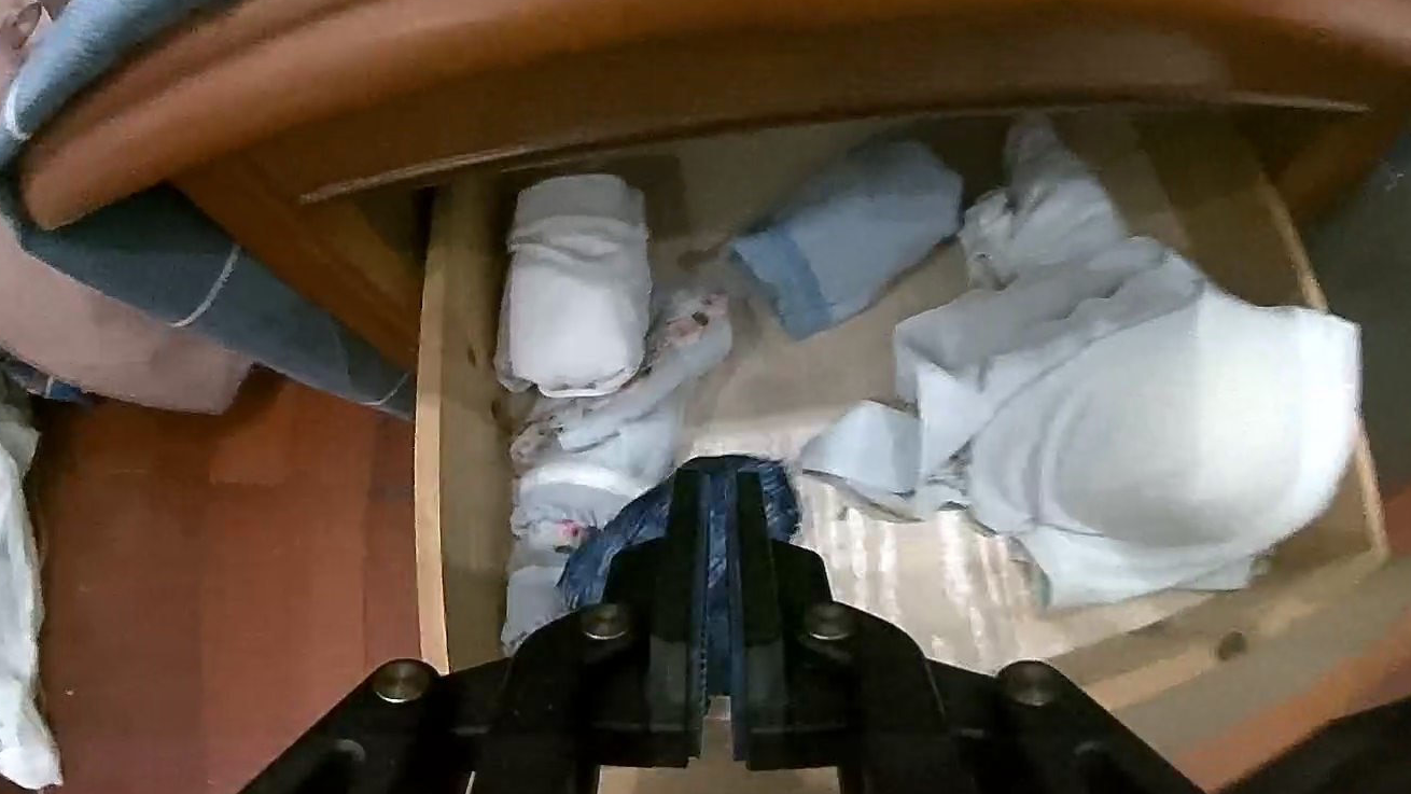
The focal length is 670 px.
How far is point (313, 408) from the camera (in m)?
0.566
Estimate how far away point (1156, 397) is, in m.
0.198
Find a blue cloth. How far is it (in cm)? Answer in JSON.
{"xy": [860, 223], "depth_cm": 25.6}
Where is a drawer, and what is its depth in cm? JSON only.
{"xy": [1218, 680], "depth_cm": 14.7}
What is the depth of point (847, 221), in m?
0.255
